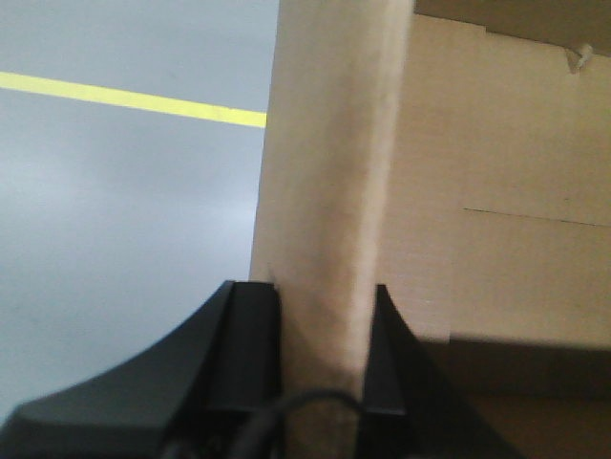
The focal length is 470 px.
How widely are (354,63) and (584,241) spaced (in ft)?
1.193

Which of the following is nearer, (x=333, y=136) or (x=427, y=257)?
(x=333, y=136)

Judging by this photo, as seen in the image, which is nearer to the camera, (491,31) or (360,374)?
(360,374)

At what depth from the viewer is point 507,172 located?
32.5cm

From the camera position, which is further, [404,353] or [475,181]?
[475,181]

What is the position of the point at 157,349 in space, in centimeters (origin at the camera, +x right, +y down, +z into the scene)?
(-2.3, 2.4, 7.9)

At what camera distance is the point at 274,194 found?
13.3cm

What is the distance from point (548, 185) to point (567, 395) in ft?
0.502

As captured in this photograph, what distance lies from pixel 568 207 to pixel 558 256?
0.042 meters

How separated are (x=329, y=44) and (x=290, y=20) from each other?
0.053m

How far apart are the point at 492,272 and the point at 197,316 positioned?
0.281 meters

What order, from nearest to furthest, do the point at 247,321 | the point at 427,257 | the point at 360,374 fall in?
1. the point at 360,374
2. the point at 247,321
3. the point at 427,257

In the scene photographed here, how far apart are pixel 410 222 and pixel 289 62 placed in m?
0.221

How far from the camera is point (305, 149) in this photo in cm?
10.3

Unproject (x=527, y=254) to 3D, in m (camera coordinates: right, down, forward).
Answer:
(0.163, 0.033, 0.334)

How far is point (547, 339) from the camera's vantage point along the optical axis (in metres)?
0.344

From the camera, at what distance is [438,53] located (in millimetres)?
343

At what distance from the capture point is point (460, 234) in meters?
0.323

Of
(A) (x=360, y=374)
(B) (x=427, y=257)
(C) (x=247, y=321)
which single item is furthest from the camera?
(B) (x=427, y=257)

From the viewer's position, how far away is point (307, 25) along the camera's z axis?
114mm

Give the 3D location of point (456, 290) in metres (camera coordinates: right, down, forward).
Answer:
(0.114, 0.058, 0.335)

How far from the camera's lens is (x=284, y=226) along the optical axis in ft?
0.372

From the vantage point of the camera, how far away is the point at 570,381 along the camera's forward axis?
351mm
